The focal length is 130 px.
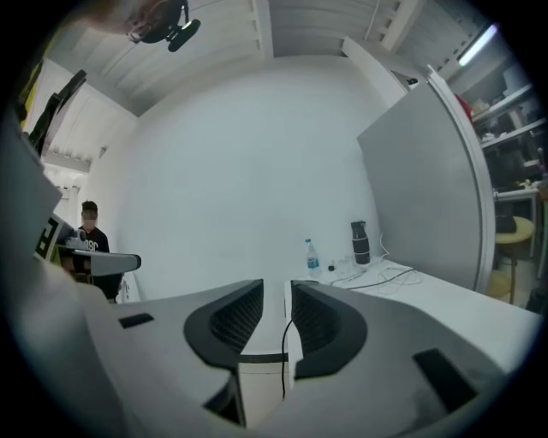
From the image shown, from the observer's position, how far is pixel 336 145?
0.741 m

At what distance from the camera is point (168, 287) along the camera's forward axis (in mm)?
754

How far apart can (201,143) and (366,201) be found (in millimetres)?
1189

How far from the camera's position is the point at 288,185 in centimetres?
74.5

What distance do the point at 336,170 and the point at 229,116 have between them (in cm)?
85.2

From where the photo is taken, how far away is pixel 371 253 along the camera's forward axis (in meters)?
0.713

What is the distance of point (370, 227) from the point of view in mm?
719

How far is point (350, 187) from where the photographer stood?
28.79 inches

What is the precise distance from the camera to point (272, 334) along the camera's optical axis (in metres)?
0.725

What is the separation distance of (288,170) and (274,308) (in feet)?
2.859

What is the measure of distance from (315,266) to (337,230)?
0.251m

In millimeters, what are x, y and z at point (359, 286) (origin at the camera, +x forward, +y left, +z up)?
(487, -380, -314)

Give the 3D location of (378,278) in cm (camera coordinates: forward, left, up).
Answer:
(47.6, -48.2, -28.7)

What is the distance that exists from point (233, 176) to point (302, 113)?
0.659m

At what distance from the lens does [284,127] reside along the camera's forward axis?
75.7cm

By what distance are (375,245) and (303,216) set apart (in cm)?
52.6

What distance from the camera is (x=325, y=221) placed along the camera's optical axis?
732 millimetres

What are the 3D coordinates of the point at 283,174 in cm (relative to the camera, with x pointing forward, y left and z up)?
(74.8, -4.9, 25.8)
